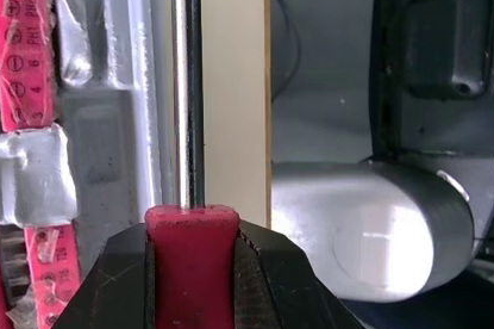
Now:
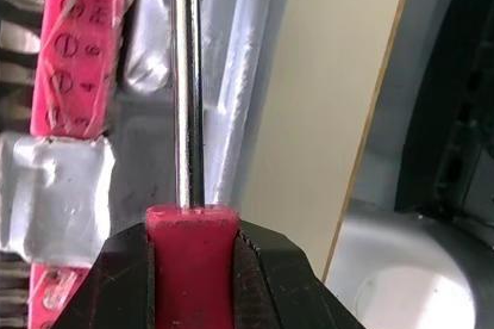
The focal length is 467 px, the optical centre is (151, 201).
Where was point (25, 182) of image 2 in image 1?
[7, 169]
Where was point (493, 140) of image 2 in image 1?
[405, 79]
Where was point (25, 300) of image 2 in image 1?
[25, 260]
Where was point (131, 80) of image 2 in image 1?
[67, 79]
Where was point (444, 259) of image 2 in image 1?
[396, 192]
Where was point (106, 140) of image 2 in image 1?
[58, 125]
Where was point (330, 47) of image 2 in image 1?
[218, 28]
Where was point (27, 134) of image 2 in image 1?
[1, 132]
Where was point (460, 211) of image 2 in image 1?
[401, 149]
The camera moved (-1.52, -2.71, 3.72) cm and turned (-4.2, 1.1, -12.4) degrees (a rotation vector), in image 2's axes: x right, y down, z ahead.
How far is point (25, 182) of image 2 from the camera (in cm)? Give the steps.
Same point in image 1: (7, 169)
Lens distortion: small
With the camera's turn undone = (7, 169) rotated by (4.2, -1.1, 12.4) degrees = (10, 103)
Parallax in y = 103 - 182 = -79 px
Pixels from centre = 103 - 201 = -98 px
Depth = (focal length · move down - pixels from centre · move ahead) / parallax = (467 · (-2.71) - (-98) · 3.72) / (-79) = (-1265.57 - (-364.56)) / (-79) = -901.01 / (-79) = 11.4 cm
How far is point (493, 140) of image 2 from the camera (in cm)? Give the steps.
Same point in image 1: (405, 79)
Lens distortion: small
With the camera's turn undone = (405, 79) rotated by (4.2, -1.1, 12.4) degrees = (422, 101)
Parallax in x = 422 - 493 = -71 px
Pixels from centre = 422 - 151 = 271 px
Depth = (focal length · move right - pixels from centre · move ahead) / parallax = (467 · (-1.52) - 271 · 3.72) / (-71) = (-709.84 - 1008.12) / (-71) = -1717.96 / (-71) = 24.2 cm
